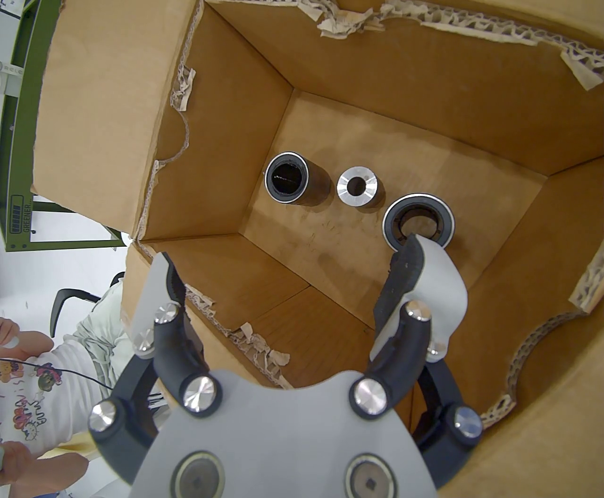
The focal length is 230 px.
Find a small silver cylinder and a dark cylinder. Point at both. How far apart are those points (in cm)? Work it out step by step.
Small silver cylinder: at (359, 187), depth ≈ 22.4 cm
Dark cylinder: at (292, 178), depth ≈ 24.7 cm
Offset in the image plane ≈ 6.9 cm
Depth offset = 24.7 − 22.4 = 2.3 cm
Straight-line distance = √(offset in the image plane² + depth offset²) = √(6.9² + 2.3²) = 7.3 cm
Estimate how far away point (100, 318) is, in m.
0.655
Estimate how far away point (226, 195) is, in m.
0.292
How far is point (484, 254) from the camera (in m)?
0.204
